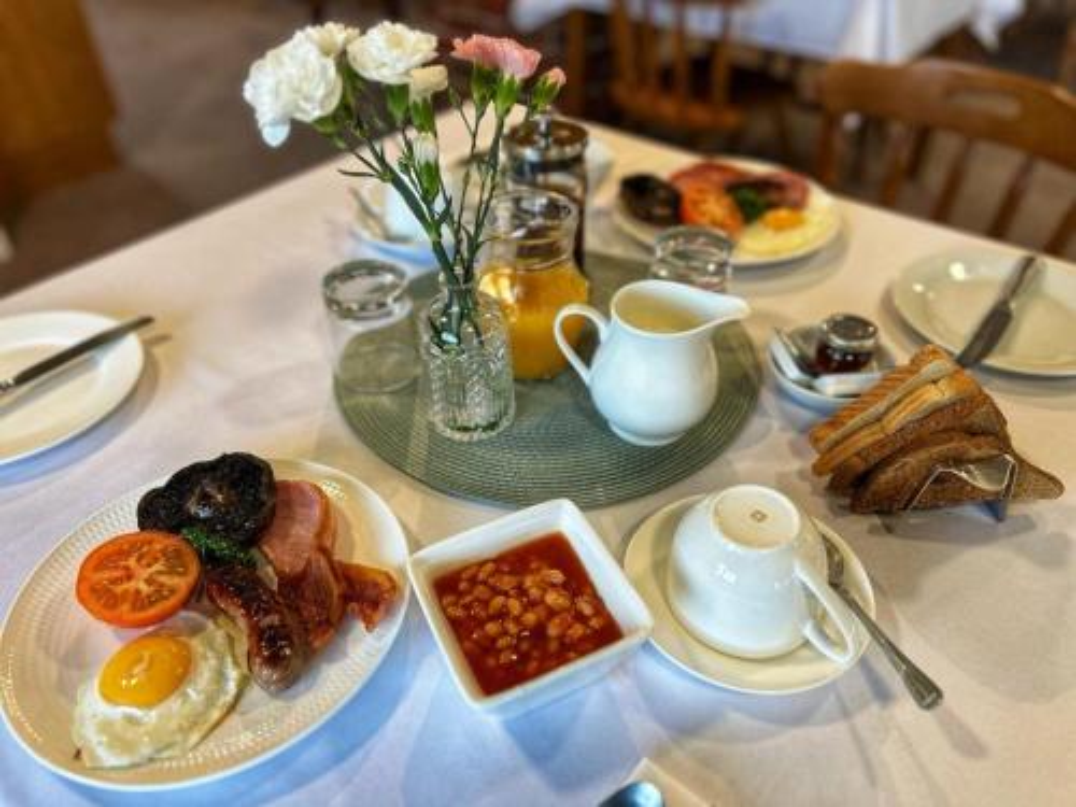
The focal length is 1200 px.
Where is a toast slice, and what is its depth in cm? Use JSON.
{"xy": [945, 489], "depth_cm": 87.3}
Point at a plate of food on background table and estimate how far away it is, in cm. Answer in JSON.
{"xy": [732, 207], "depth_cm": 118.2}
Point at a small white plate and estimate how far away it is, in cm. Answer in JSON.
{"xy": [711, 659], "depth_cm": 77.9}
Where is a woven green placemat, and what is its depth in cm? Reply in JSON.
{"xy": [556, 427], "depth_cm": 96.6}
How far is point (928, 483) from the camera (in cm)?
86.3
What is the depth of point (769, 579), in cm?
75.6
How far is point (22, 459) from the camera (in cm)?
94.4
